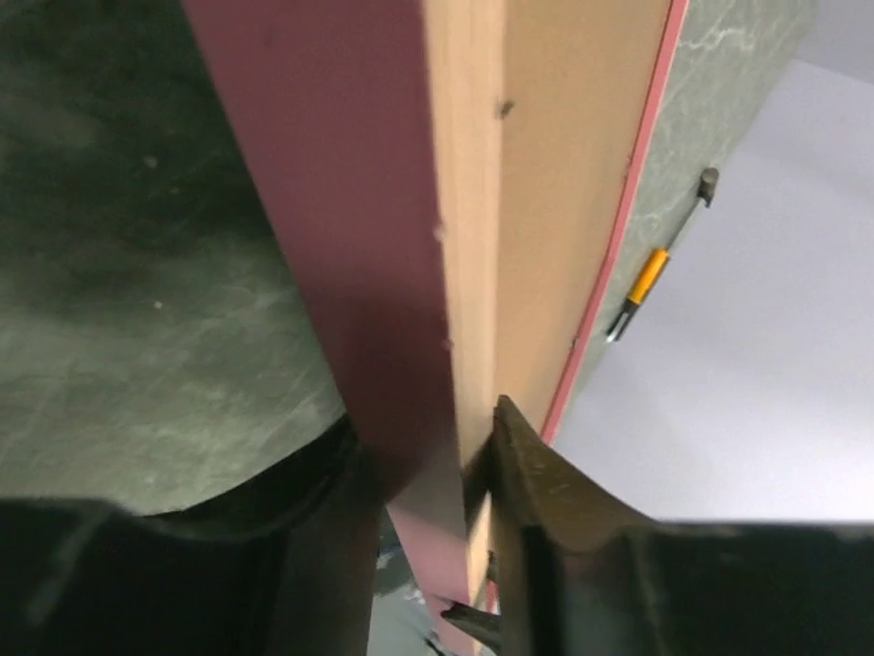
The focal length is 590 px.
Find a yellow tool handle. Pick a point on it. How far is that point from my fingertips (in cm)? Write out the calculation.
Where the fingertips would meet: pixel (439, 401), depth ≈ 14.9 cm
Yellow tool handle: pixel (656, 263), depth ≈ 72.5 cm
Ahead = object depth − fingertip depth = 72.5 − 14.9 = 57.6 cm
Right of the fingertips ≈ 24.3 cm
Down from the fingertips ≈ -10.2 cm
Distance = √(ahead² + right² + down²) = √(57.6² + 24.3² + (-10.2)²) = 63.3 cm
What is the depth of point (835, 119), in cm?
83.5
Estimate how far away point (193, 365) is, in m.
0.198
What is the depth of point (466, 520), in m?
0.127
